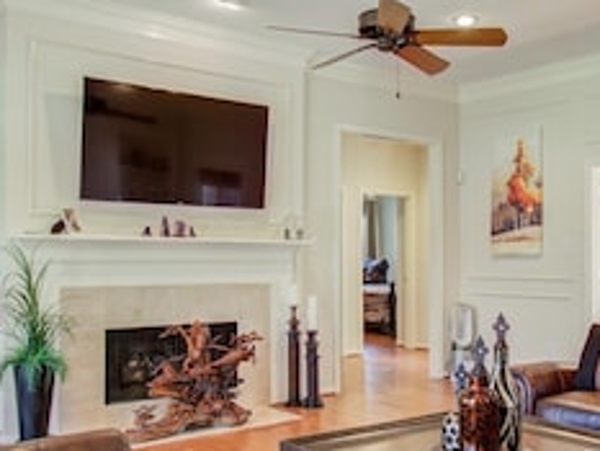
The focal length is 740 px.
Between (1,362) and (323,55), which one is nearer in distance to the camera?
(1,362)

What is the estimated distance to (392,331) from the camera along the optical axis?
10485mm

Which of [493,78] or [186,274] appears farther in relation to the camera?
[493,78]

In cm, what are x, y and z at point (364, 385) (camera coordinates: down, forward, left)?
(148, 677, -63)

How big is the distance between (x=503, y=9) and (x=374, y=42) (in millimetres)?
1404

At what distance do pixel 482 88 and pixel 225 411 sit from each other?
382 cm

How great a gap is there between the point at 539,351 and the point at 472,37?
3551 millimetres

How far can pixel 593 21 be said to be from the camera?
4.99 metres

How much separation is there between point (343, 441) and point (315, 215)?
3.51 meters

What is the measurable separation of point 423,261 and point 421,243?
241 millimetres

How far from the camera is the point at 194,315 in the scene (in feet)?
18.6

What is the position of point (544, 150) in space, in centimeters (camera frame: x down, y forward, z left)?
(-66, 630, -219)

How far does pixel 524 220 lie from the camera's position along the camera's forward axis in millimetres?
6474

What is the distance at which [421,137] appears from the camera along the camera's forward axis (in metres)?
6.98

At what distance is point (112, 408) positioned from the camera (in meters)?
5.33

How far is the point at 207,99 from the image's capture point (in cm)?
563

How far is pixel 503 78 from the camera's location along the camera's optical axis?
263 inches

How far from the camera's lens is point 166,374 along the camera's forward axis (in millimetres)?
5193

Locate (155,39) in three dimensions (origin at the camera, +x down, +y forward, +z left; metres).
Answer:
(-1.32, 5.55, 0.98)

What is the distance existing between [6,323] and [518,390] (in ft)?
10.7

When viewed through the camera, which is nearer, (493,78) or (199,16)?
(199,16)
